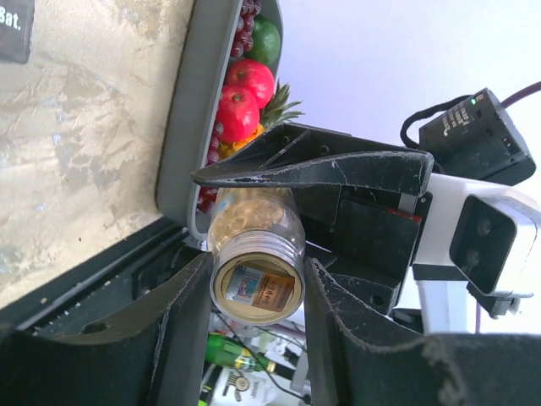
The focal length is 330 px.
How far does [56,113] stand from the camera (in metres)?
0.239

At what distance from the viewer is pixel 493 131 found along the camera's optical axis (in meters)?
0.213

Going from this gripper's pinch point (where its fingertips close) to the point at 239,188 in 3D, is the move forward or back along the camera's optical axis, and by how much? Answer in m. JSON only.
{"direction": "forward", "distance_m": 0.030}

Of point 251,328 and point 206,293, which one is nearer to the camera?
point 206,293

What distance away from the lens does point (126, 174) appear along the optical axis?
34.5cm

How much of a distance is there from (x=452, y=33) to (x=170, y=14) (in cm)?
51.7

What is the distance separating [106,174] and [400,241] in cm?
26.9

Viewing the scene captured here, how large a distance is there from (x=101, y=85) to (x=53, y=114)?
54 mm

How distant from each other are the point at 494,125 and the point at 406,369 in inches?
9.13

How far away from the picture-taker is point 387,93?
64.4cm

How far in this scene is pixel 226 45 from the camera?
13.93 inches

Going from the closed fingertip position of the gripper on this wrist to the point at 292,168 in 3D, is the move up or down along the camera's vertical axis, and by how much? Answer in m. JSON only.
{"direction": "up", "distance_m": 0.044}

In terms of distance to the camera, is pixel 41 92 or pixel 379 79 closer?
pixel 41 92

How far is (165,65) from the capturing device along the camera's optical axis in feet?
1.176

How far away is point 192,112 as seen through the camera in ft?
1.233

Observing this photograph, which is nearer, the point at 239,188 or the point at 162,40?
the point at 239,188

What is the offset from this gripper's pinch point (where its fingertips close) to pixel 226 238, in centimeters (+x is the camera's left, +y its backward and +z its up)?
(1.4, 0.0, 1.0)

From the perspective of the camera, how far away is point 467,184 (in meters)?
0.177

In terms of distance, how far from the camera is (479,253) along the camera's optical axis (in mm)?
167

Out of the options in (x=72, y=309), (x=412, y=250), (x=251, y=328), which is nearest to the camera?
(x=412, y=250)

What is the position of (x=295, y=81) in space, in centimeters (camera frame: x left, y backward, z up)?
(-4.0, -67.1, 25.3)

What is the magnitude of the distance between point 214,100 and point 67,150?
0.159m

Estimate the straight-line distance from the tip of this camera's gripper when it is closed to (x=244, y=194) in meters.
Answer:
0.038

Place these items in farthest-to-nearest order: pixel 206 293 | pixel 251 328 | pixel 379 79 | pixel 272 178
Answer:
pixel 251 328 > pixel 379 79 > pixel 272 178 > pixel 206 293

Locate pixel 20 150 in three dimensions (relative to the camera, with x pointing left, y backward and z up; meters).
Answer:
(0.173, -0.220, 0.037)

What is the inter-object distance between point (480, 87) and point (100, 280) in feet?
2.283

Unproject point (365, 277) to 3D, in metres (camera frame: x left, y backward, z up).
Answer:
(-0.054, -0.198, -0.043)
